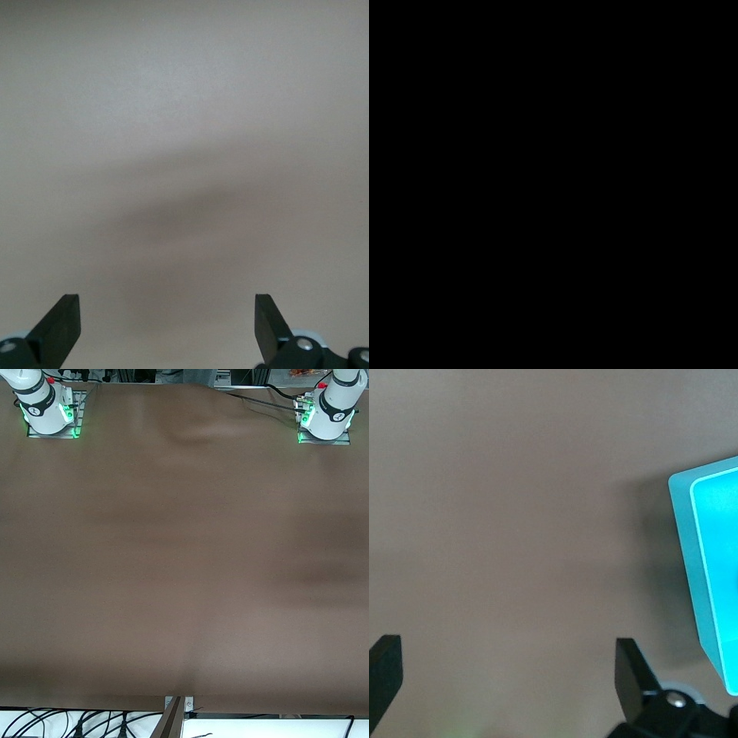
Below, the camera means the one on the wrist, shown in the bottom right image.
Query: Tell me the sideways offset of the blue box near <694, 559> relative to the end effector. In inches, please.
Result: 9 in to the right
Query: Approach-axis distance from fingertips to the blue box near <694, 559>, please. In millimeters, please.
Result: approx. 341 mm
